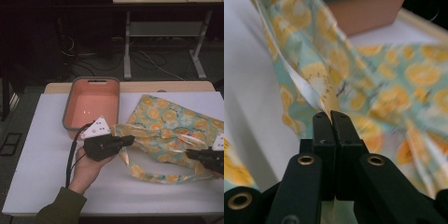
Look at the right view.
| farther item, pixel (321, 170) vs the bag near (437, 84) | The bag near (437, 84). |
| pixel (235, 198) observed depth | 5.3 centimeters. |
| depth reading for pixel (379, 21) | 40.8 centimeters. |
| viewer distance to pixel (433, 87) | 30.5 centimeters. |
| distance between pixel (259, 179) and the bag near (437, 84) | 26.9 centimeters. |
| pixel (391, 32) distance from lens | 42.1 centimeters. |
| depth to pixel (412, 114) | 26.6 centimeters. |
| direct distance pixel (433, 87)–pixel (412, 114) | 6.8 centimeters. |
